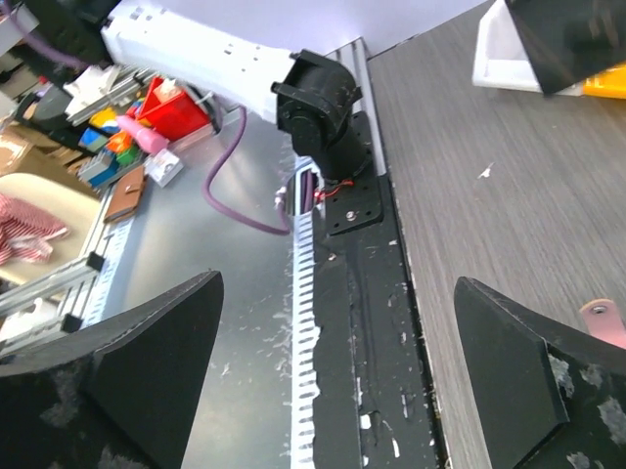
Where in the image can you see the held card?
(580,33)

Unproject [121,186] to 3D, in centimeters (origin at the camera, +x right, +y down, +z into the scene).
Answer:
(-36.2, -9.2, 83.0)

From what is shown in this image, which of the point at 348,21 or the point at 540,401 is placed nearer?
the point at 540,401

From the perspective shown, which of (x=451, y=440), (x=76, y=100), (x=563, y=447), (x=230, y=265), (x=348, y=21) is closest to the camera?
(x=563, y=447)

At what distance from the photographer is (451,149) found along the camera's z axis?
0.473 m

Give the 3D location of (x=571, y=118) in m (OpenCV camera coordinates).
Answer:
(0.262, -0.118, 0.408)

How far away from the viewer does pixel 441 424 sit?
318 millimetres

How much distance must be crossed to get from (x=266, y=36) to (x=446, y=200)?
458 mm

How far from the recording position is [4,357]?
69.2 centimetres

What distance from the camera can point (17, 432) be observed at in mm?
61

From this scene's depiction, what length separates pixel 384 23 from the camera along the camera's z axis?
2.295 feet

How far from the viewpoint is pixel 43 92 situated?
1.666m

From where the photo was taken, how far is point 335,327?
0.417 m

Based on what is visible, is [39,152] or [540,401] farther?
[39,152]

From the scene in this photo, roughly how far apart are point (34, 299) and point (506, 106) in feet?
2.641

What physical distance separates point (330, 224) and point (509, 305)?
0.391m

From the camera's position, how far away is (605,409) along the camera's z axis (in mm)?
61

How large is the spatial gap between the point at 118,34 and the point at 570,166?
464 mm
